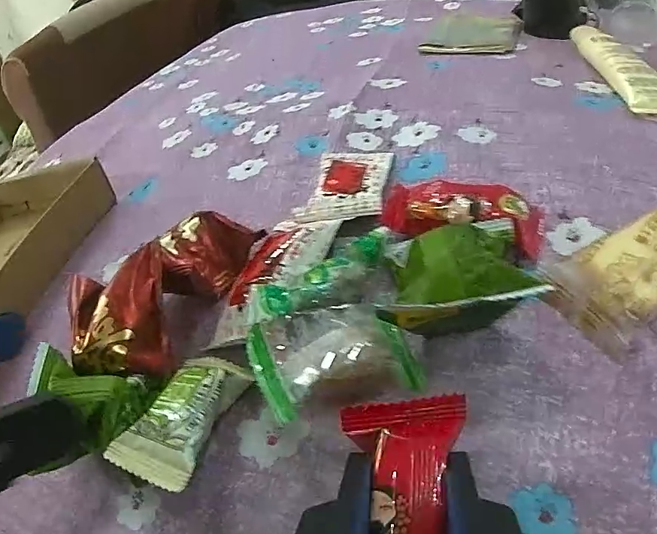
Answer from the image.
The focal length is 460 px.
camera depth of the surface at 569,241: 17 centimeters
closer to viewer the surface at 387,250 vs the surface at 654,4: the surface at 387,250
the surface at 164,32 depth: 142 centimeters
deeper of the surface at 449,434 and the surface at 408,250: the surface at 408,250
